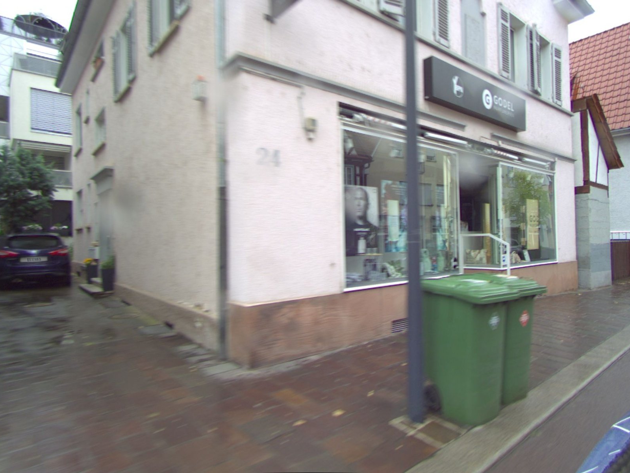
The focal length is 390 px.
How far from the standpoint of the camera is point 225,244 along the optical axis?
4621 millimetres

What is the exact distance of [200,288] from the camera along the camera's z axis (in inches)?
214

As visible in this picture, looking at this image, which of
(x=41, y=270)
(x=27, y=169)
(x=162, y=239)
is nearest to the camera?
(x=162, y=239)

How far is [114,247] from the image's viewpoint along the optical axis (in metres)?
9.55

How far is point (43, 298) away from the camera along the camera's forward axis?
881cm

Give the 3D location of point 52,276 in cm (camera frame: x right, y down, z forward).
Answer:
(-771, 113, 1141)

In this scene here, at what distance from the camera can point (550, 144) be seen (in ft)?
32.1

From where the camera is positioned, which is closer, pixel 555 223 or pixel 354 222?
pixel 354 222

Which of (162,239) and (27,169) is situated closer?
(162,239)

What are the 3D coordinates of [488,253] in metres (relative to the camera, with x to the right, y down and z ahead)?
(3.90, 0.37, 8.82)

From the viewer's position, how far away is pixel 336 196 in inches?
206

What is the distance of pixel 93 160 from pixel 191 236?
7.77 metres

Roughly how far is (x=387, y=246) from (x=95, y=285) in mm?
7852

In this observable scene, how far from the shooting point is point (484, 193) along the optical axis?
13.9m

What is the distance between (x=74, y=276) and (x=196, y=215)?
33.6 ft

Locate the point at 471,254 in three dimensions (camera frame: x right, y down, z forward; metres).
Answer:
(3.44, 0.37, 8.63)

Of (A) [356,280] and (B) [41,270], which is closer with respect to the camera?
(A) [356,280]

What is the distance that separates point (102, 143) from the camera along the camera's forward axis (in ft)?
33.7

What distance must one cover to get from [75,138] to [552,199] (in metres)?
15.8

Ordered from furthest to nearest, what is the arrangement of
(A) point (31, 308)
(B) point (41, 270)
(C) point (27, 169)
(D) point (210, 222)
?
1. (C) point (27, 169)
2. (B) point (41, 270)
3. (A) point (31, 308)
4. (D) point (210, 222)

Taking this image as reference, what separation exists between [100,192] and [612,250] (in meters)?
16.1

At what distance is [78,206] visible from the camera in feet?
47.3

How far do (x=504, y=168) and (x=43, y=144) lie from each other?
23.3 metres
